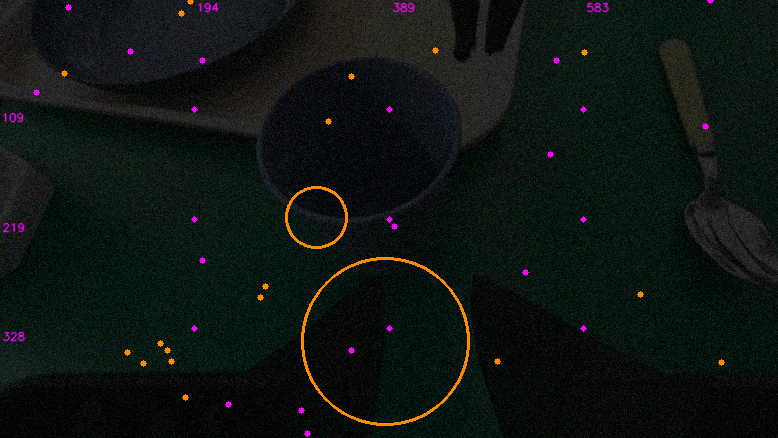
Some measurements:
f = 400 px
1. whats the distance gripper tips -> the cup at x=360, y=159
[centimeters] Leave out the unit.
13.1
